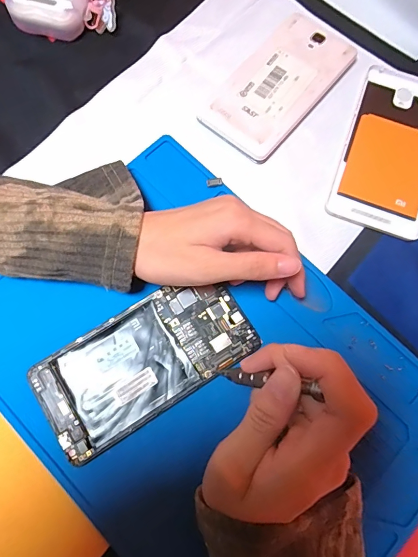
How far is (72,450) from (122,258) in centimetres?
12.8

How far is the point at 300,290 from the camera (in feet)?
0.873

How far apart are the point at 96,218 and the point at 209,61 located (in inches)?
7.58

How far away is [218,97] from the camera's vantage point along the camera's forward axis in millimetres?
322

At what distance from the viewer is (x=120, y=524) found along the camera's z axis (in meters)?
0.246

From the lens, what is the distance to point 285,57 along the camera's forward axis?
1.105 feet

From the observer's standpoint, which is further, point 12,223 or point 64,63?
point 64,63

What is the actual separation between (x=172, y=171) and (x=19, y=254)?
0.133 m

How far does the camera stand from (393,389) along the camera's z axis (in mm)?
274

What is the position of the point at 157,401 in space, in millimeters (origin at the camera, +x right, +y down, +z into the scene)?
(-35, 84, 262)

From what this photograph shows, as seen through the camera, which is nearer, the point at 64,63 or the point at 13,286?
the point at 13,286

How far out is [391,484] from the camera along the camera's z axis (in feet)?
0.843

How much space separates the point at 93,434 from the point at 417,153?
331 millimetres

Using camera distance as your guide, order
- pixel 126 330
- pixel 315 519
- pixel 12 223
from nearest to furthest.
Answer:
pixel 315 519
pixel 12 223
pixel 126 330

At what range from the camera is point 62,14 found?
0.324 metres

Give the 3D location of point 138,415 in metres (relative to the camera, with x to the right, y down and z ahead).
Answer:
(-0.047, 0.092, 0.260)

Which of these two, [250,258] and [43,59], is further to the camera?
[43,59]

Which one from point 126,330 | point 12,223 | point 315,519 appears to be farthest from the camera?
point 126,330

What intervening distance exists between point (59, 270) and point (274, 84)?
23.4 cm

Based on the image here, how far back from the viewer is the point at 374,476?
0.257m

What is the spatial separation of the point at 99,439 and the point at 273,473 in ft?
0.438

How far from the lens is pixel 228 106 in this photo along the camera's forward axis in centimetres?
32.0

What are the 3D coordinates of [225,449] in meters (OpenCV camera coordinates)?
(0.008, 0.084, 0.191)
